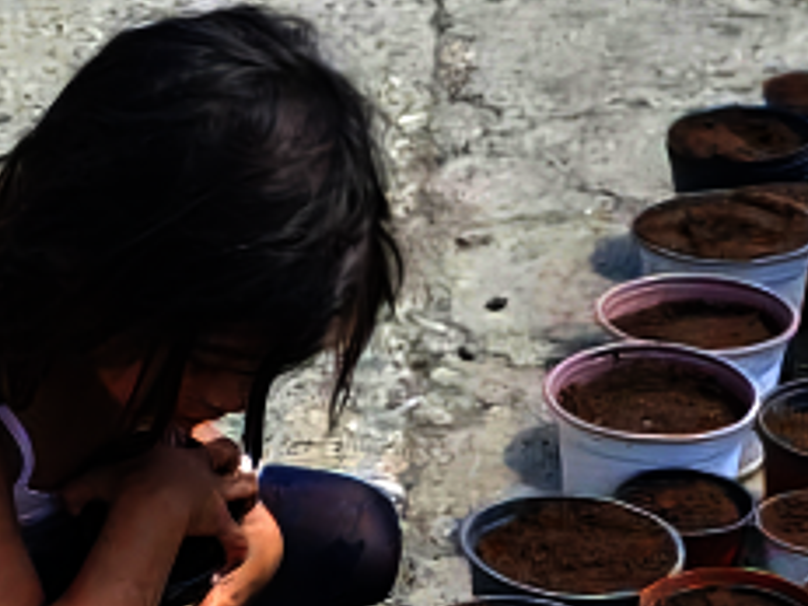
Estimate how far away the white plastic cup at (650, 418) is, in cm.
314.4
